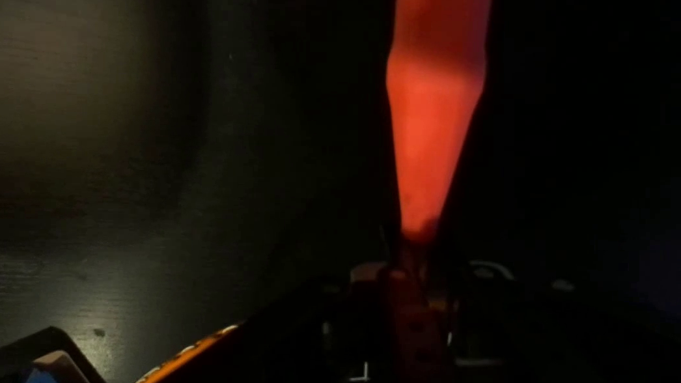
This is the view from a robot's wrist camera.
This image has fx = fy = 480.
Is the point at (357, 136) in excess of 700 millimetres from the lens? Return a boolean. False
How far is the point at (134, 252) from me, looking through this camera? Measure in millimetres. 362 millimetres
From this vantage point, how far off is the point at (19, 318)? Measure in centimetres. 36.6 centimetres
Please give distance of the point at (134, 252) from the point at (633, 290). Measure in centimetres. 43.3 centimetres
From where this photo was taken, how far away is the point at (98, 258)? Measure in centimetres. 35.9 centimetres
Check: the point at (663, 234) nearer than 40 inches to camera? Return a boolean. True
